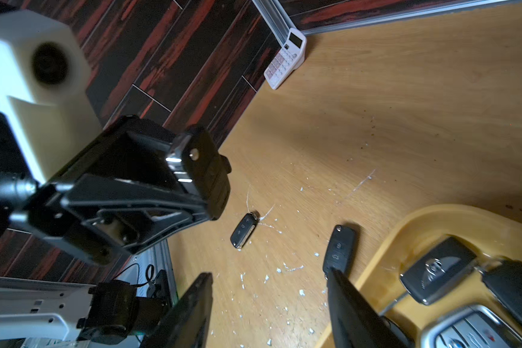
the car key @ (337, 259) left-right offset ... Right 91 mm
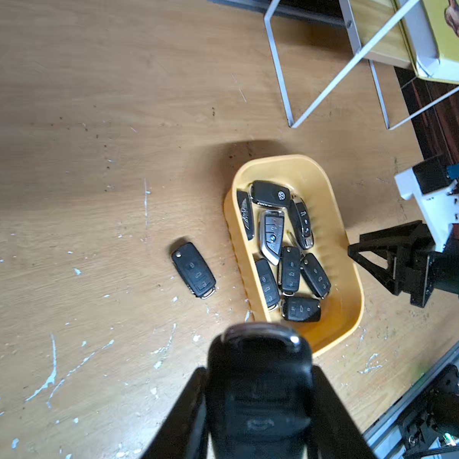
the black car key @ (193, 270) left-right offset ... Left 73 mm
